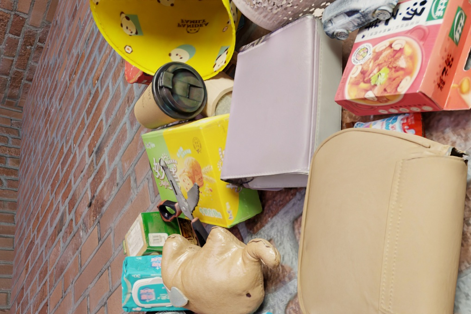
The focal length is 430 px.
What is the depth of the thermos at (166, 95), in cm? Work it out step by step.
Edge pixels: (135, 102), (206, 102)
True size across the line of sight ~ 11.6 cm
Apparent size = 206 - 135 = 71 px
Depth = focal length * true size / apparent size = 430 * 11.6 / 71 = 70.3 cm
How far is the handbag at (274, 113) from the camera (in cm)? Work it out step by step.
Edge pixels: (301, 17), (277, 190)
True size across the line of sight ~ 22.9 cm
Apparent size = sqrt((301 - 277)**2 + (190 - 17)**2) = 175 px
Depth = focal length * true size / apparent size = 430 * 22.9 / 175 = 56.3 cm
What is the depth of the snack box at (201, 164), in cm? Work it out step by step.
Edge pixels: (191, 121), (226, 228)
True size across the line of sight ~ 18.3 cm
Apparent size = sqrt((226 - 191)**2 + (228 - 121)**2) = 113 px
Depth = focal length * true size / apparent size = 430 * 18.3 / 113 = 69.6 cm
